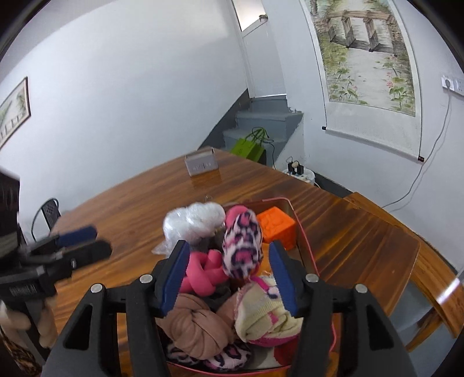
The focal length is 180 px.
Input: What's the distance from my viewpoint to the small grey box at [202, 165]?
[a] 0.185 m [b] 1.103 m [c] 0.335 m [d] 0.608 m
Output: d
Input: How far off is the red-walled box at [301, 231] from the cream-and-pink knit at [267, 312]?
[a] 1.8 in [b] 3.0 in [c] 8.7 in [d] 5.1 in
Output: d
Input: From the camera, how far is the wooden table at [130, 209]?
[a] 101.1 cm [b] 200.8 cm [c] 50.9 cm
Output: c
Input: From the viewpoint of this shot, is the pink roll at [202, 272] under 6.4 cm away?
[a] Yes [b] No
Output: b
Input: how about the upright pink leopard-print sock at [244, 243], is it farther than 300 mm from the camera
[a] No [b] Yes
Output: a
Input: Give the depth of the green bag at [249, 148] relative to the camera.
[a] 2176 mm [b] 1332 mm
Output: b
